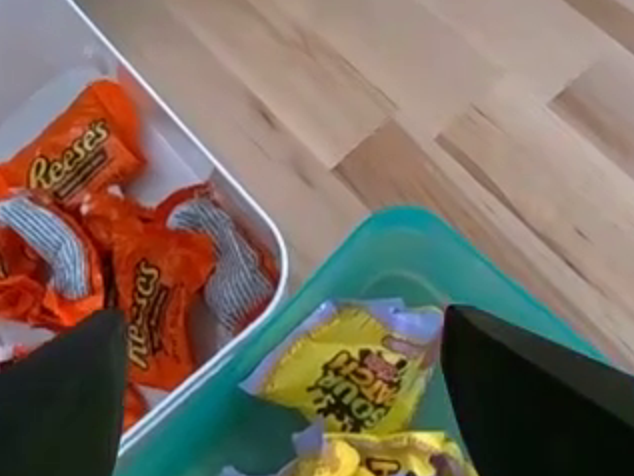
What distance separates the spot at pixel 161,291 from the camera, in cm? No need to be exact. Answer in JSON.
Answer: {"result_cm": 27}
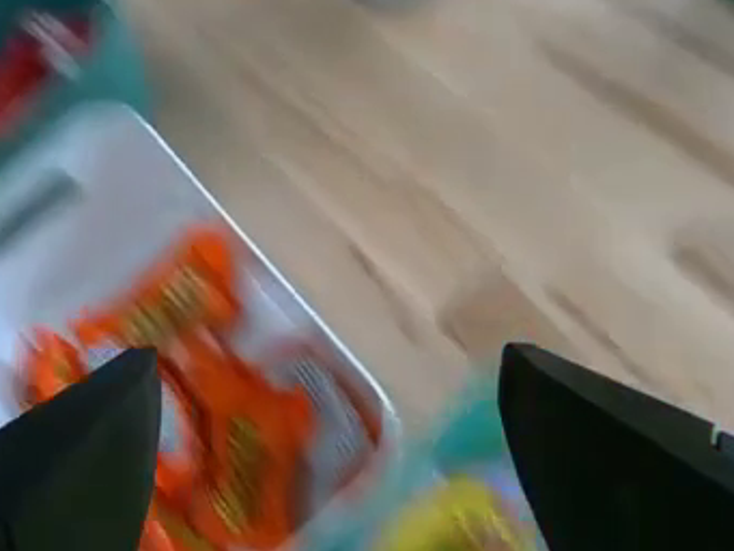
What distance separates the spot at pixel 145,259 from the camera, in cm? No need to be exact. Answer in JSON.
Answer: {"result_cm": 34}
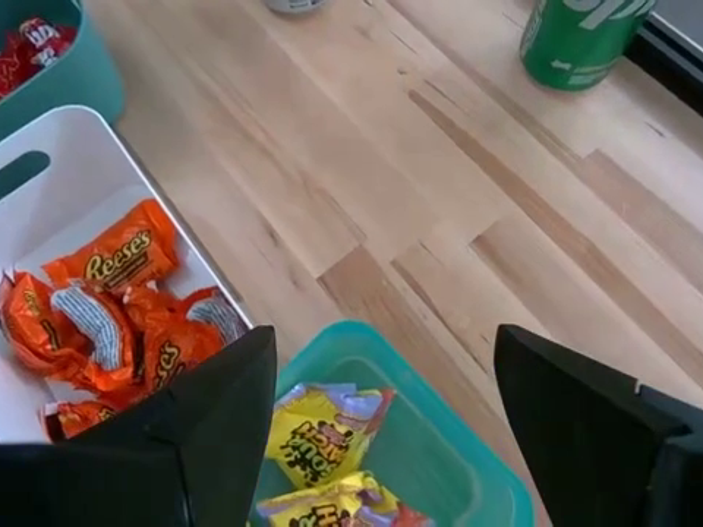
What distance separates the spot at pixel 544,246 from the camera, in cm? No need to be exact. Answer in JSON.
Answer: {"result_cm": 30}
